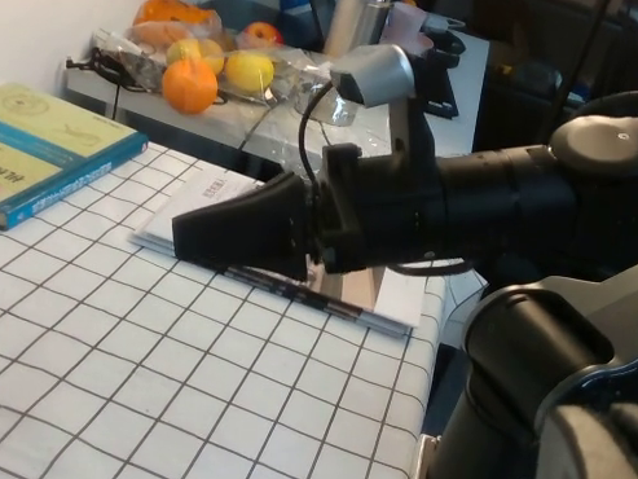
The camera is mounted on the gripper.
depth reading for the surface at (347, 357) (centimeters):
71
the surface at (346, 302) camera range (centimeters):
77
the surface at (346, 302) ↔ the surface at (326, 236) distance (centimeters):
39
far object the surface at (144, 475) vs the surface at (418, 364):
surface at (418, 364)
